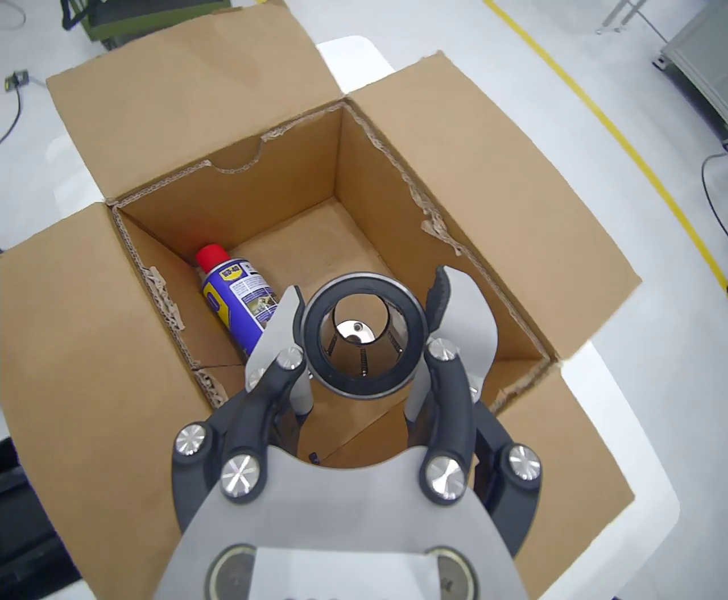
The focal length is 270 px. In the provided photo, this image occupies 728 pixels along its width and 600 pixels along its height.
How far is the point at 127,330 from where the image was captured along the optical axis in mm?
182

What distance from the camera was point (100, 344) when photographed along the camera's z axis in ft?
0.582

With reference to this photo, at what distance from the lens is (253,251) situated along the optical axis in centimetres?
36.5

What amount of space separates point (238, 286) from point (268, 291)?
33 mm

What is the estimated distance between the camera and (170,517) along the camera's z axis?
0.517ft

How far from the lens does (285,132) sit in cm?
25.0

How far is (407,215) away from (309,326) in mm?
205

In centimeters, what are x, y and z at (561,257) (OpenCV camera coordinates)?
(18.3, -3.0, 23.1)

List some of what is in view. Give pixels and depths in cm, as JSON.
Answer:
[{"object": "box", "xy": [283, 182], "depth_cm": 30.8}, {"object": "sleeve", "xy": [364, 389], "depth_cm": 9.8}, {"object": "small shiny metal disc", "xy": [351, 329], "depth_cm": 33.8}, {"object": "spray can", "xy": [239, 301], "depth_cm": 28.4}]

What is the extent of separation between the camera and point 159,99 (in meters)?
0.219

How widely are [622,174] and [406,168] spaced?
197.0cm

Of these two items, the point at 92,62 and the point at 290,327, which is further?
the point at 92,62

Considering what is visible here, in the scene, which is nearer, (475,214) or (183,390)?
(183,390)

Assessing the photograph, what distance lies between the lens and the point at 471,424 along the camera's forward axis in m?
0.068

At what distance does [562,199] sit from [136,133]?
14.99 inches

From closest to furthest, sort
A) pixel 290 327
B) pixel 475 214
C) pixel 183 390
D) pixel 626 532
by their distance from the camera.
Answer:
pixel 290 327 < pixel 183 390 < pixel 475 214 < pixel 626 532

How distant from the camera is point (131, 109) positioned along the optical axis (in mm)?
213

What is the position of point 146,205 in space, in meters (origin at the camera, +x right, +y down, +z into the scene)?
(-0.179, -0.073, 0.226)
